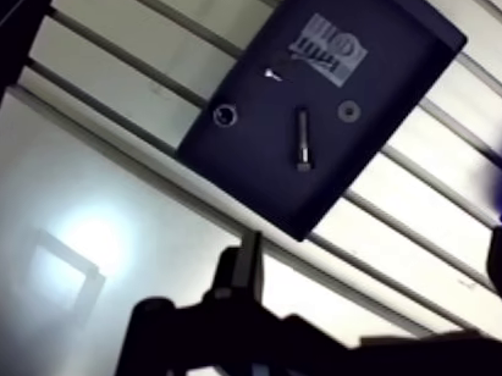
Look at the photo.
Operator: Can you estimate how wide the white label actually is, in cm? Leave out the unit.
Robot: 3.6
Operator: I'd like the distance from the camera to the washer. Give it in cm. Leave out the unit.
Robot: 36.7
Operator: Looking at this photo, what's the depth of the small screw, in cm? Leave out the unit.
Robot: 35.1
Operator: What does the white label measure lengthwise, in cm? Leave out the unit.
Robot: 5.1
